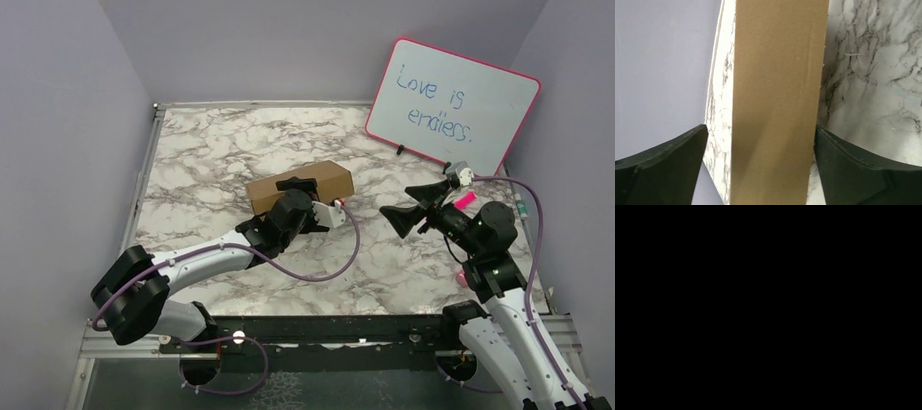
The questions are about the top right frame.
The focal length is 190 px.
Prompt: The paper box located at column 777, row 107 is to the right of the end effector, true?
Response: yes

